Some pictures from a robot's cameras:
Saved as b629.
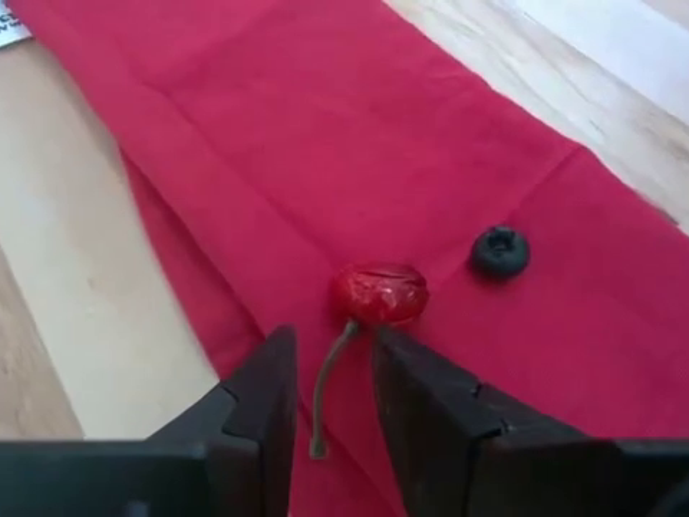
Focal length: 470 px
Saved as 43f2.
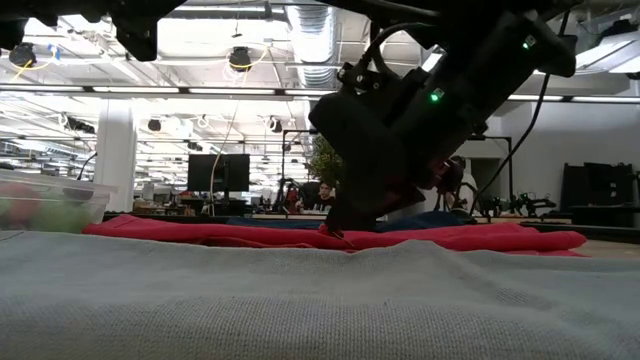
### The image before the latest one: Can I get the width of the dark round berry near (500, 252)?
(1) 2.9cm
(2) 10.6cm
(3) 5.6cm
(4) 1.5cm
4

